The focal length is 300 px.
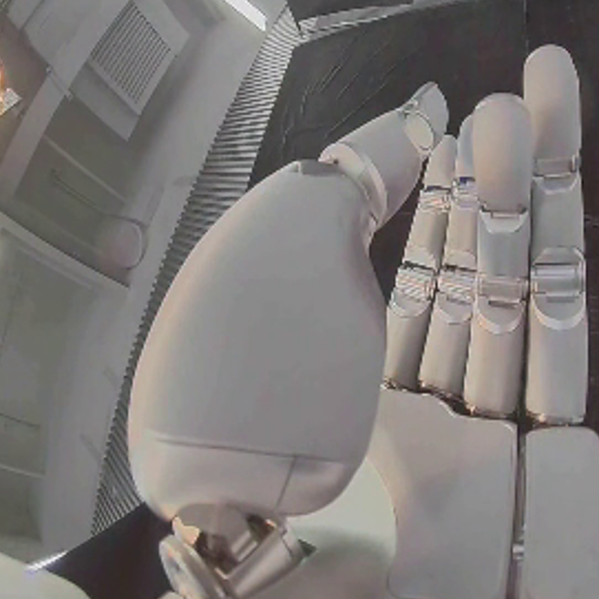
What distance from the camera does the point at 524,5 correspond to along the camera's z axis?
24.03 inches

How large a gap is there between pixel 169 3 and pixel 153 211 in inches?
45.72

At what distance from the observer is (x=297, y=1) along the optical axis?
964 millimetres

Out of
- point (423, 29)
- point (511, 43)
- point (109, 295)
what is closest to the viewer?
point (511, 43)

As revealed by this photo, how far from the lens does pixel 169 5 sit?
61.74 inches

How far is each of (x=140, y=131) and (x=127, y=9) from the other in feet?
2.114

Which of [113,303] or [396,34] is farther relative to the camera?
[113,303]

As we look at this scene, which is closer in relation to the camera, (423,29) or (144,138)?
(423,29)

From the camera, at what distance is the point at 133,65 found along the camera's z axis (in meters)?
1.564

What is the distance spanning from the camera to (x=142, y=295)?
172.6cm

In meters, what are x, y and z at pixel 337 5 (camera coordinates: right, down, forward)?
(0.116, -0.933, 0.943)

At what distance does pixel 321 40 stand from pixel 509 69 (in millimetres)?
846

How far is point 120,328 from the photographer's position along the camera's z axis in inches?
66.51

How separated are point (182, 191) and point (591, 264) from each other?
201.6cm

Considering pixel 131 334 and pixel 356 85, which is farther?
pixel 131 334

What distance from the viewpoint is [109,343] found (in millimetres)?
1657

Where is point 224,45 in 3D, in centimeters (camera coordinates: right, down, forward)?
(-62.8, -146.2, 187.0)

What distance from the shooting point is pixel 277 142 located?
3.620ft

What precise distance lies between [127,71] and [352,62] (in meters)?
1.519

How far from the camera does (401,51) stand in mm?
867

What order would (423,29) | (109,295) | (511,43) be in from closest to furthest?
(511,43) → (423,29) → (109,295)

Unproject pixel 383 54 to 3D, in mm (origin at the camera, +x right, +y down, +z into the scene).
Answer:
(293, -720, 908)

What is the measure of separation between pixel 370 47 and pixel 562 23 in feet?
2.399
